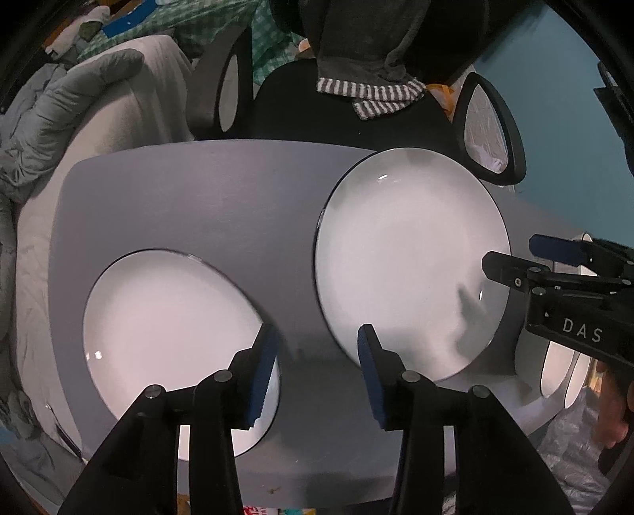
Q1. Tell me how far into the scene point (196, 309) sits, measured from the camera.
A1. 15.5 cm.

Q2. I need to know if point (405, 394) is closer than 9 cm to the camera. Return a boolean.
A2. True

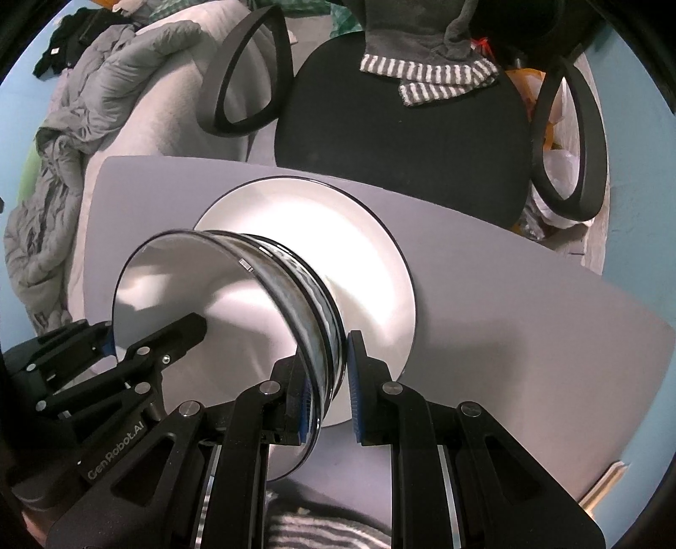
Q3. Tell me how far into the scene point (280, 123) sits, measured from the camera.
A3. 41.8 cm.

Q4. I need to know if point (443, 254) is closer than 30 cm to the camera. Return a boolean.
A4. True

